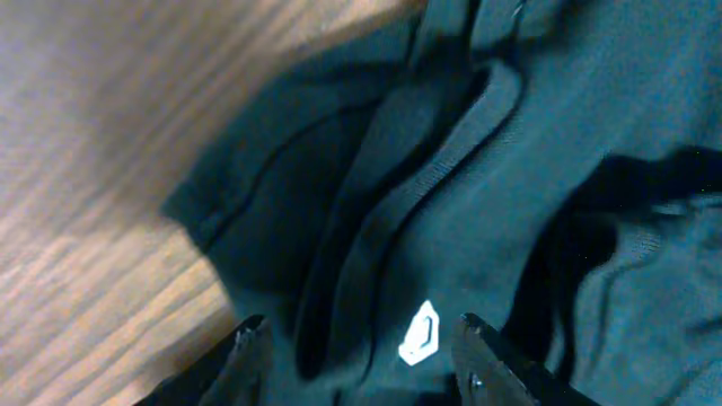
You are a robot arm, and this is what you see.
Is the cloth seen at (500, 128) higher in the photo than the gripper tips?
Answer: Yes.
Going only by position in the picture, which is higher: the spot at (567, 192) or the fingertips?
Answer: In the picture, the spot at (567, 192) appears higher than the fingertips.
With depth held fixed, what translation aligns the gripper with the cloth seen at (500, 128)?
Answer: 4.4 cm right and 4.3 cm up, roughly.
